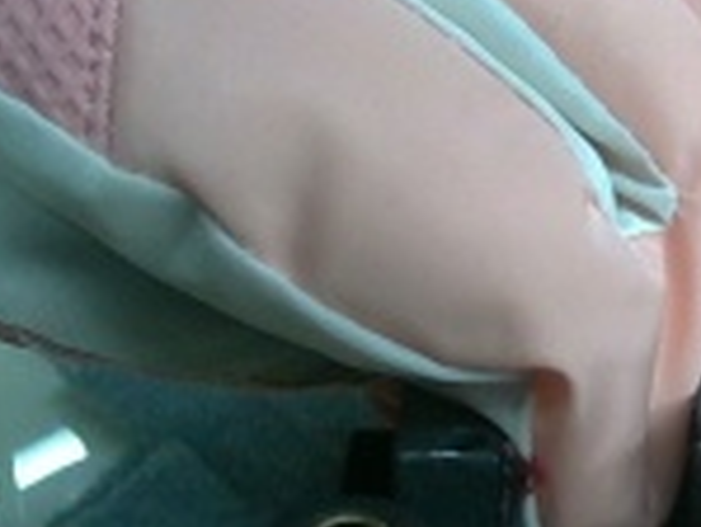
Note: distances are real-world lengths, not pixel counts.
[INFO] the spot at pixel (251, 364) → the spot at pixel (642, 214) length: 0.034 m
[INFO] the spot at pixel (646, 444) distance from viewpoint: 0.084 m
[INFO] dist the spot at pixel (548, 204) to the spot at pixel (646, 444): 0.024 m
